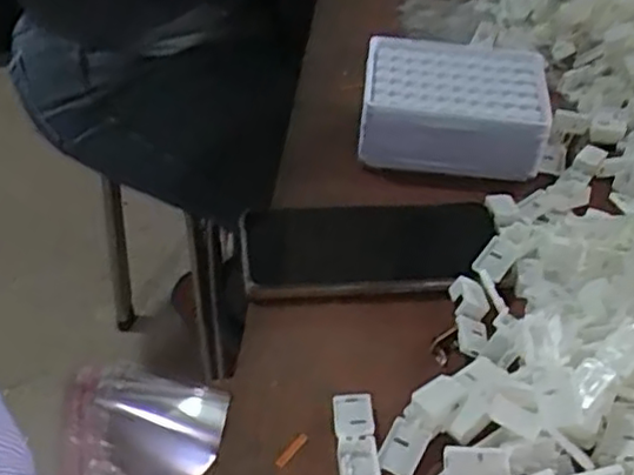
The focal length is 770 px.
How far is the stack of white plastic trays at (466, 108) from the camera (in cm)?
57.1
